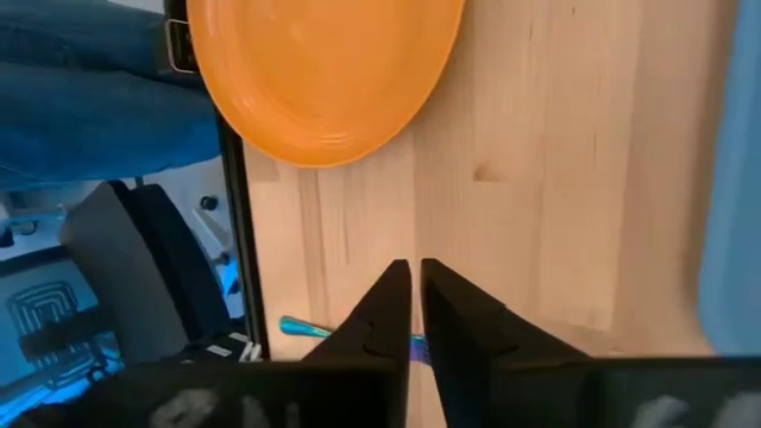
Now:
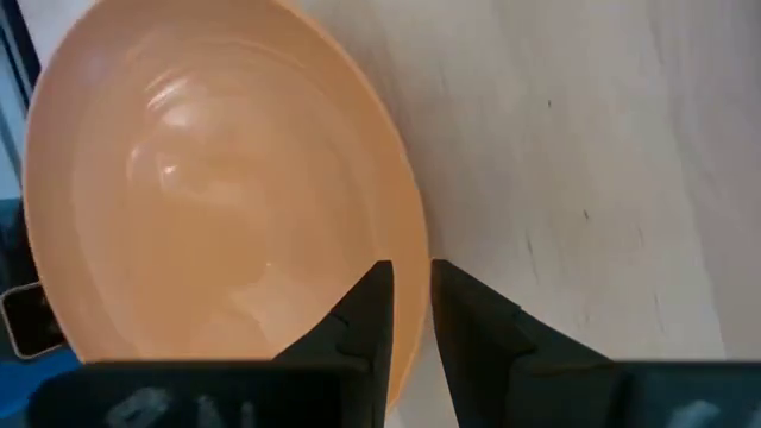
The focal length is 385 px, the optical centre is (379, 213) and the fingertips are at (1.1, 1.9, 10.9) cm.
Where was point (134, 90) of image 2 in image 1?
out of view
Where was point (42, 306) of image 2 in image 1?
[187, 40]
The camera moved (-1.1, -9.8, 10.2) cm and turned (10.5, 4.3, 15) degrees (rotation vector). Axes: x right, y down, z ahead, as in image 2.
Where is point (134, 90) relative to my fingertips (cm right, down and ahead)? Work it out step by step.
Same point in image 1: out of view, so can't triangulate
Estimated depth ≈ 20.9 cm
Right of the camera ≈ -13.5 cm
Down from the camera ≈ -6.7 cm
Offset = (right, down, depth) - fingertips = (-13.5, -6.7, 20.9) - (1.1, 1.9, 10.9) = (-14.6, -8.6, 10.0) cm
If I closed now, would that point be between the fingertips? no
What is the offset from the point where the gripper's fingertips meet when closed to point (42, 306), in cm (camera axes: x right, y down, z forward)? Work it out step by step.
Same point in image 1: (187, 40)
Lens distortion: small
With the camera's turn undone = (187, 40) rotated by (-10.5, -4.3, -15) degrees = (131, 170)
Shift in y = 170 - 306 = -136 px
Pixels from centre = 170 - 213 = -43 px
Depth = (focal length · move down - pixels from centre · move ahead) / shift = (385 · (-9.8) - (-43) · 10.2) / (-136) = (-3773 - (-438.6)) / (-136) = -3334.4 / (-136) = 24.5 cm
Right of the camera ≈ -21.8 cm
Down from the camera ≈ 6.0 cm
Offset = (right, down, depth) - fingertips = (-21.8, 6.0, 24.5) - (1.1, 1.9, 10.9) = (-22.9, 4.1, 13.6) cm
If I closed now, would that point be between the fingertips? no
